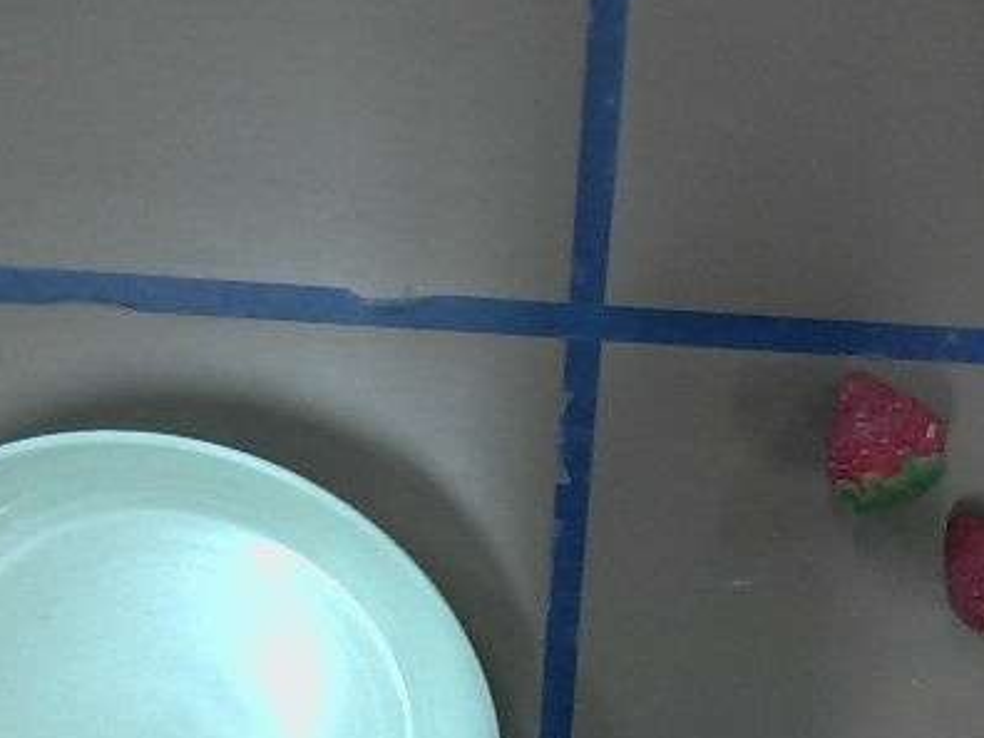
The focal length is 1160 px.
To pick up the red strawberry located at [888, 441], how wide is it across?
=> I'd put it at 3.0 centimeters.
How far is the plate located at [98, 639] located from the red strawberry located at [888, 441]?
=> 22.7 centimeters or so.
